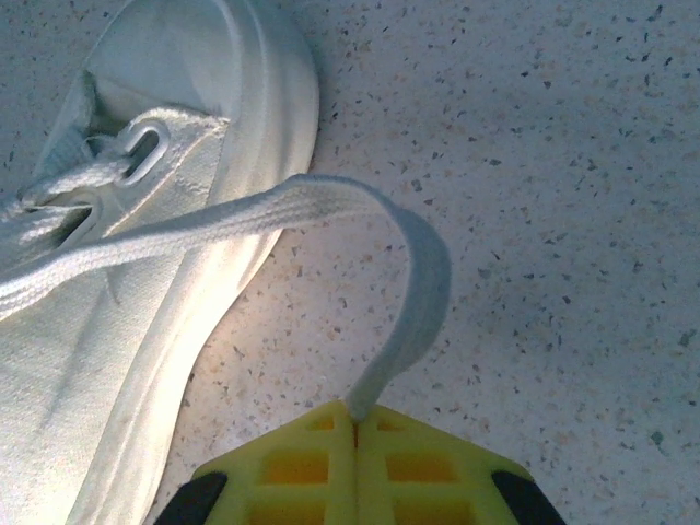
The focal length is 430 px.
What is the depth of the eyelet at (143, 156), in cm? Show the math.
Actual size ≈ 2.0 cm
Opposite edges: (137, 182), (152, 120)
Size in the image = √((152 - 137)² + (182 - 120)²) = 64 px
Depth = focal length × actual size / size in the image = 430 × 2.0 / 64 = 13.4 cm
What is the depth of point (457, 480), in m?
0.063
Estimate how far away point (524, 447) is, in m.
0.142
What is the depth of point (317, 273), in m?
0.169
